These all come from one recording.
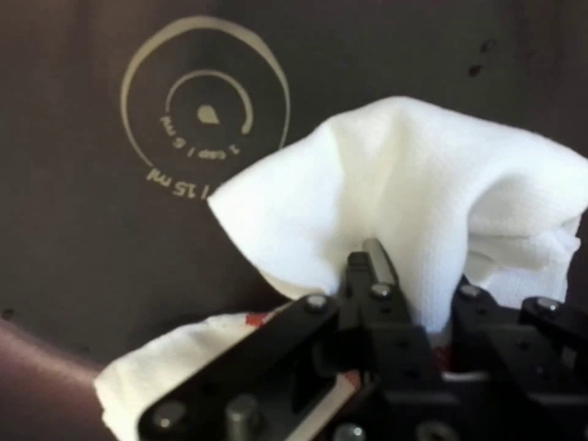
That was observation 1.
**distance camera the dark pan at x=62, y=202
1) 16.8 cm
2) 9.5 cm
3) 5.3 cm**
1

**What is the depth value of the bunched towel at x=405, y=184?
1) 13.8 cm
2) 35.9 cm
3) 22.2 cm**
1

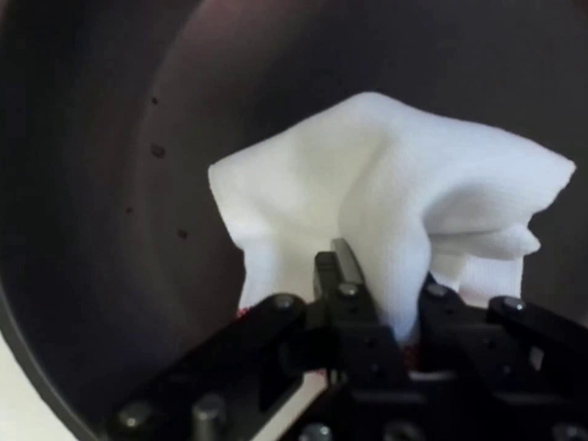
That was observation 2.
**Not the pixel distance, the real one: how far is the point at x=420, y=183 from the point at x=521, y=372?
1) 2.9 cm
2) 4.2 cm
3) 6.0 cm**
3

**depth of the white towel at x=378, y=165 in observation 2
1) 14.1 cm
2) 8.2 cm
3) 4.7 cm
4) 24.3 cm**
1

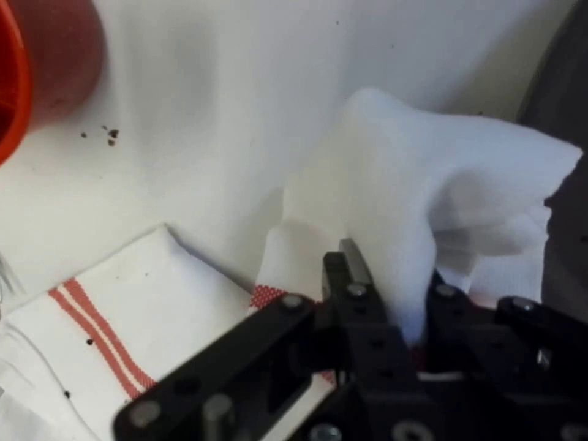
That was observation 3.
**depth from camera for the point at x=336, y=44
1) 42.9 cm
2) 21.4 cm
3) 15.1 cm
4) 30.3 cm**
2

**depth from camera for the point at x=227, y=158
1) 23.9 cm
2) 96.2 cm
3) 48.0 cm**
1

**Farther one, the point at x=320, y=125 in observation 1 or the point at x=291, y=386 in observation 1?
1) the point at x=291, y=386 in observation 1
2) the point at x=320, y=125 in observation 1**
2

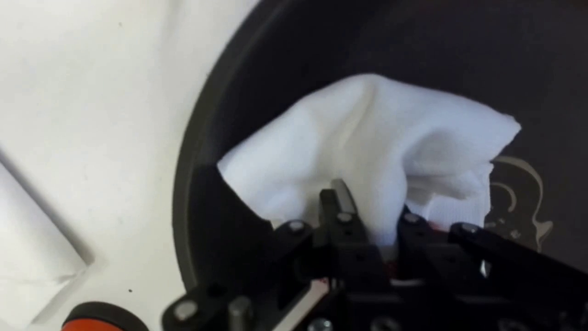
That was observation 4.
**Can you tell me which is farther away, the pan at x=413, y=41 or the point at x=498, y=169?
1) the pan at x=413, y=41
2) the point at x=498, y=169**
2

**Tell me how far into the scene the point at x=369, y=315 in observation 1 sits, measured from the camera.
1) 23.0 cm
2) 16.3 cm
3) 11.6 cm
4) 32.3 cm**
3

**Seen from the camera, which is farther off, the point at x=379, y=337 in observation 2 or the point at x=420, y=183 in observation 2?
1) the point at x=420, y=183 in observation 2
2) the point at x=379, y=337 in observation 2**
1

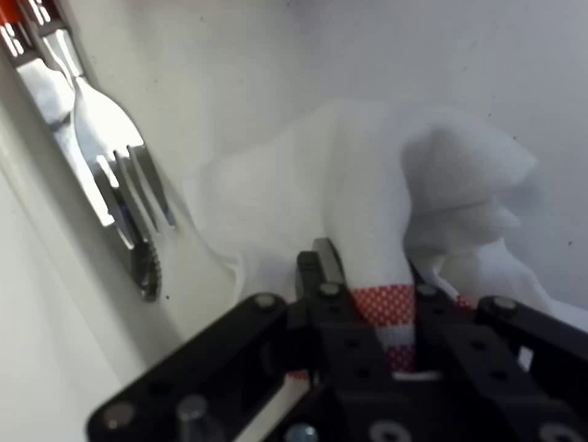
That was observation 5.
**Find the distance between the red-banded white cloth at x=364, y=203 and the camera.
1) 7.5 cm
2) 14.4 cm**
2

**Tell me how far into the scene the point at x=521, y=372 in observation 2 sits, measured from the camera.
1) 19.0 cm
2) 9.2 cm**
2

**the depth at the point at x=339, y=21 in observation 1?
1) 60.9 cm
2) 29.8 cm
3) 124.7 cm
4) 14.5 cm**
4

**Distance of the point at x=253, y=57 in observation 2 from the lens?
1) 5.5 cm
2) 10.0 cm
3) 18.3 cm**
3

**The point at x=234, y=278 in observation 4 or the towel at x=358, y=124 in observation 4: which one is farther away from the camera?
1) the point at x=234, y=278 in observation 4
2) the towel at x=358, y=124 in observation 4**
2

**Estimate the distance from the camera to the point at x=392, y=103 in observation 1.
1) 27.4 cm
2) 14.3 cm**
2

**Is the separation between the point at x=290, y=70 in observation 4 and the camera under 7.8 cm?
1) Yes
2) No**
2

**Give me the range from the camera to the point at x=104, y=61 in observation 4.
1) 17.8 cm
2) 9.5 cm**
1

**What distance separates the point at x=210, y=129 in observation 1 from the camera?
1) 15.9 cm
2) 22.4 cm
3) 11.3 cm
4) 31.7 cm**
1

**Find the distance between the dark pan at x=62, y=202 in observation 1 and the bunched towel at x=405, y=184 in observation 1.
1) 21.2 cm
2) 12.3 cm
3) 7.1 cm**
2

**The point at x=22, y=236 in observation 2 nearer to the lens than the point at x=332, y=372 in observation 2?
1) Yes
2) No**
2

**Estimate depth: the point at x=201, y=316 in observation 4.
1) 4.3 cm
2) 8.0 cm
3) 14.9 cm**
2

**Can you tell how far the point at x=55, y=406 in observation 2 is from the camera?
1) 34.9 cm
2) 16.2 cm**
2

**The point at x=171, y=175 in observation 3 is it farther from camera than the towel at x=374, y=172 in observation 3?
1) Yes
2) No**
1

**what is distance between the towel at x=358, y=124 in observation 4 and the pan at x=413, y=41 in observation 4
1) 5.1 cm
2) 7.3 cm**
1

